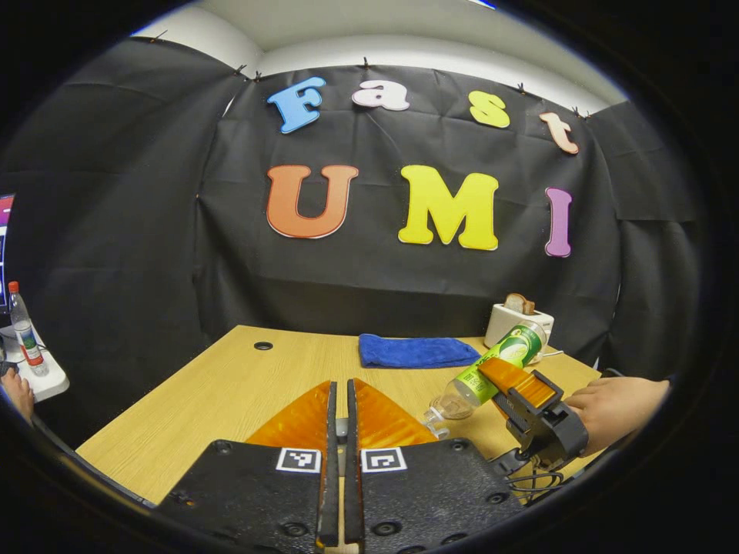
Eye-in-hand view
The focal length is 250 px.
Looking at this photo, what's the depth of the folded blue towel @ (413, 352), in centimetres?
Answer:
62.7 centimetres
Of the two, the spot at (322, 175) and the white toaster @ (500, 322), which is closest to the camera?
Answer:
the white toaster @ (500, 322)
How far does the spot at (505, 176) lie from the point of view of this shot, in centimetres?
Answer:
72.9 centimetres
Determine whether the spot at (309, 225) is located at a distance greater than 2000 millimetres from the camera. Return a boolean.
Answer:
false
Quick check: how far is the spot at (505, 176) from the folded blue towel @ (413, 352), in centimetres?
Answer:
75.2 centimetres
